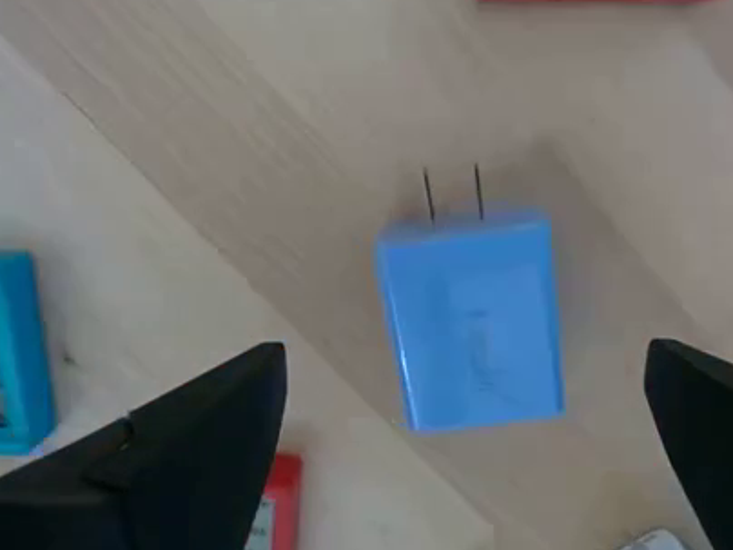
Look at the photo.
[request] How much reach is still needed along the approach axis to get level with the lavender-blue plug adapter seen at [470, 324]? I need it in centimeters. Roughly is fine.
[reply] ~4 centimeters.
